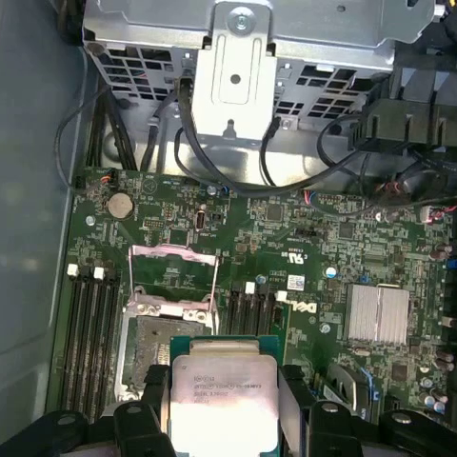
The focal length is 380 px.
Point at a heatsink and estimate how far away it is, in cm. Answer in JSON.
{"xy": [377, 309], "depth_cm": 28.6}
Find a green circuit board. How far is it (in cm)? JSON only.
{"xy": [273, 243], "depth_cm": 30.1}
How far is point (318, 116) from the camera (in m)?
0.309
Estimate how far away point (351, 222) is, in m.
0.301
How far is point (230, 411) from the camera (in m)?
0.149
